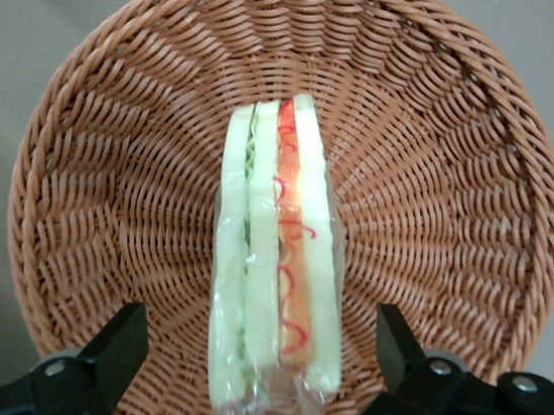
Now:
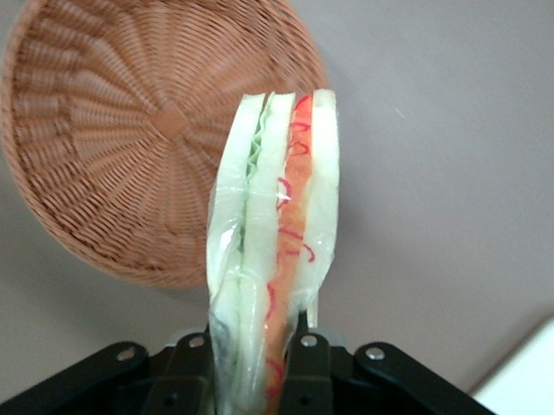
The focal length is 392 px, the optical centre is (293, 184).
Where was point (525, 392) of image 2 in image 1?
out of view
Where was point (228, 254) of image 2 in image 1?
moved
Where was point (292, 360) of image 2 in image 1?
on the gripper
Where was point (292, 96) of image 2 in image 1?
moved
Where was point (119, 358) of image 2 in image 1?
on the gripper
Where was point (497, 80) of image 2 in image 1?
out of view
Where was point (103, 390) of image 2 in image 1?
on the gripper
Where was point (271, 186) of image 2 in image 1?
moved
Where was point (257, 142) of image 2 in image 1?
moved
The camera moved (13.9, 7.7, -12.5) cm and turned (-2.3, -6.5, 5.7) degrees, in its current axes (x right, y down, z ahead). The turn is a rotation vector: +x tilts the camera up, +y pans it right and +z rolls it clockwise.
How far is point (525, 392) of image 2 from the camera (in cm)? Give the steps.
Same point in image 1: out of view, so can't triangulate
Estimated depth ≈ 39.7 cm
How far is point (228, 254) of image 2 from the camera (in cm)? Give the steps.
Same point in image 1: it moved, so can't triangulate
Estimated depth ≈ 14.5 cm
